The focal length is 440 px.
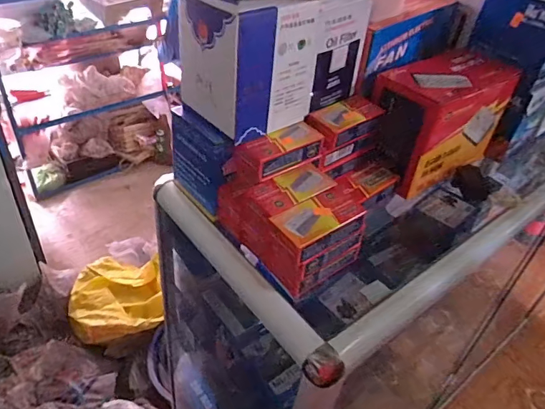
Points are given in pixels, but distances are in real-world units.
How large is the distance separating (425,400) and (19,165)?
7.061ft

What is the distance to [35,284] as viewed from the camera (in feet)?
5.45

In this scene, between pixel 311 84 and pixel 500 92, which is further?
pixel 500 92

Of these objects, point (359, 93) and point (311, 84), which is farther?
point (359, 93)

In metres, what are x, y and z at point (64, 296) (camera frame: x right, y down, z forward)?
(-0.820, 0.358, 1.690)

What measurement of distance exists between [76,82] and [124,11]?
628 millimetres

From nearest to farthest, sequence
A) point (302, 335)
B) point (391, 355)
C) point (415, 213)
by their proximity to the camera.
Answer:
point (302, 335) → point (415, 213) → point (391, 355)

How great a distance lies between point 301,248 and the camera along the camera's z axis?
47.8 centimetres

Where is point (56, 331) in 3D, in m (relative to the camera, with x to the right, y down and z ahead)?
(-0.833, 0.485, 1.663)

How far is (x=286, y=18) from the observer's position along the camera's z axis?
473 mm

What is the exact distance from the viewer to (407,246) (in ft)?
2.62

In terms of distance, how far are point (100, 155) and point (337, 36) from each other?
228.3cm

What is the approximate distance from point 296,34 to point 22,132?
2.07 m

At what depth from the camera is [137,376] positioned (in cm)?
150.2

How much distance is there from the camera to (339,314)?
68.1 centimetres

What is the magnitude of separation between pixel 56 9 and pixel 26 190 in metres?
0.97

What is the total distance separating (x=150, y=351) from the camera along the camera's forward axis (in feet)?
4.93

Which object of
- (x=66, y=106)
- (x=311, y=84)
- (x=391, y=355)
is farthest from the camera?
(x=66, y=106)

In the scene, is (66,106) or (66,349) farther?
(66,106)

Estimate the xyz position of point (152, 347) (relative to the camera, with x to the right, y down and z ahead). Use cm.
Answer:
(-41.1, 48.0, 150.1)

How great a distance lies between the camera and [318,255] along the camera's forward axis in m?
0.51

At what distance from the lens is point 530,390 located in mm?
1855

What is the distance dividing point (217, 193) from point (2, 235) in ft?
4.69
